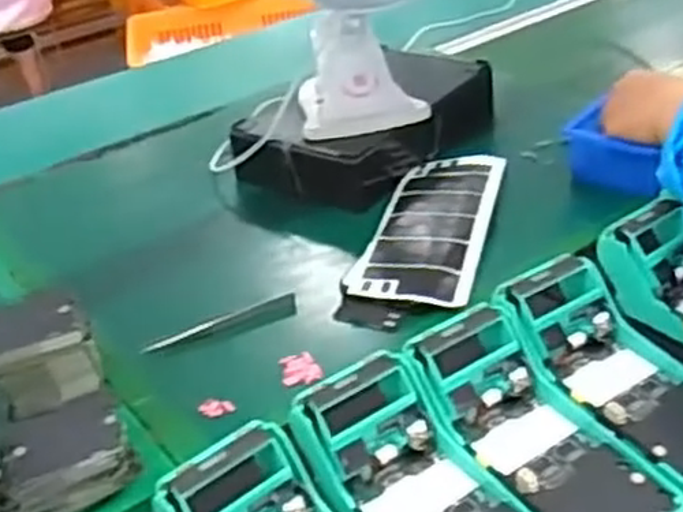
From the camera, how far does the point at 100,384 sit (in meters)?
0.634

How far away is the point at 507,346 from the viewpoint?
22.25 inches

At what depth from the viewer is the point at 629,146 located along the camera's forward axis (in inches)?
28.84

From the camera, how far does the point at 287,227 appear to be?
799 mm

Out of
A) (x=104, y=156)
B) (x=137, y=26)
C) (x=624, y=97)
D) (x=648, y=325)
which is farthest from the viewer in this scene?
(x=137, y=26)

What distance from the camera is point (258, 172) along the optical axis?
2.867 ft

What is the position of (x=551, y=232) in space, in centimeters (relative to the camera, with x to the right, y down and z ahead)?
(18.7, -2.1, 80.1)

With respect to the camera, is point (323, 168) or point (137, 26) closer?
point (323, 168)

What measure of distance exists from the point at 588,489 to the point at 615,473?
0.81 inches

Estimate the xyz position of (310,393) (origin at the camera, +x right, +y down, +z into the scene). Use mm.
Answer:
(-18, 79, 526)

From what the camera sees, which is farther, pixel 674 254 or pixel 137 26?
pixel 137 26

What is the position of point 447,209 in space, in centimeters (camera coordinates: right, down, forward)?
(9.0, -4.0, 76.5)

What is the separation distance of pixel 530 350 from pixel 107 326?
0.326 m

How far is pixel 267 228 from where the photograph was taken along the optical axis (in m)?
0.803

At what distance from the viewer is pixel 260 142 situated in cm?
83.3

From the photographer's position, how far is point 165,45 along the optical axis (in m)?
2.320

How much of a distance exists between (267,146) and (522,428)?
38.4 cm

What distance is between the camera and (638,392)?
57.6 cm

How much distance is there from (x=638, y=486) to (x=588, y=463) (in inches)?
1.20

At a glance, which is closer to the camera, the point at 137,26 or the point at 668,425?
the point at 668,425

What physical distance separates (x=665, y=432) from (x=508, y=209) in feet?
1.044

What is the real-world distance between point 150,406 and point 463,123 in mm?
467

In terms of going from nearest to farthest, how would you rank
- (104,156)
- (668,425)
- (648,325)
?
1. (668,425)
2. (648,325)
3. (104,156)
